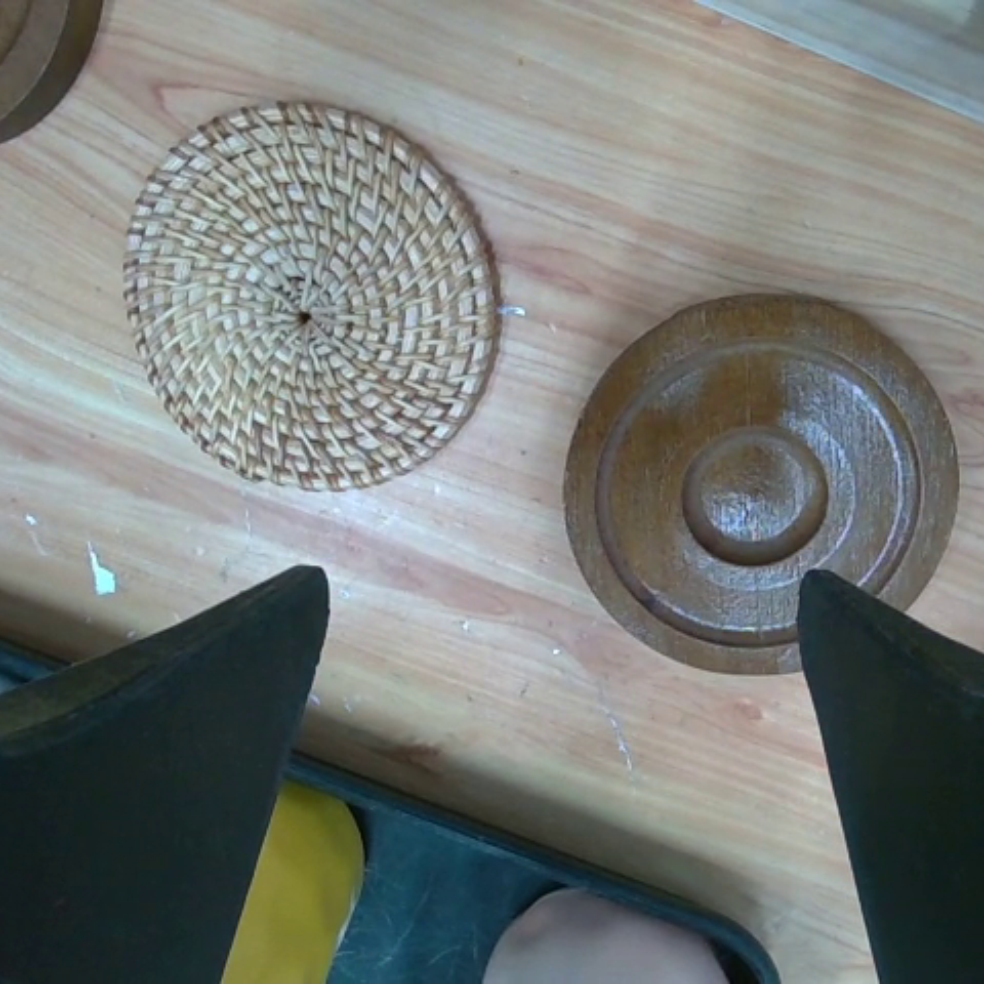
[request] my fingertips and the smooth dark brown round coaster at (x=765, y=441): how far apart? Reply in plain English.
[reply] Around 10.0 cm to the smooth dark brown round coaster at (x=765, y=441).
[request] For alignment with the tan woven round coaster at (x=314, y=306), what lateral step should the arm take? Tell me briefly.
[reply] It comes to 7.3 cm left.
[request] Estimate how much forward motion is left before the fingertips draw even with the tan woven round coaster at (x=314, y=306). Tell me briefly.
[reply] Something like 10.4 cm.
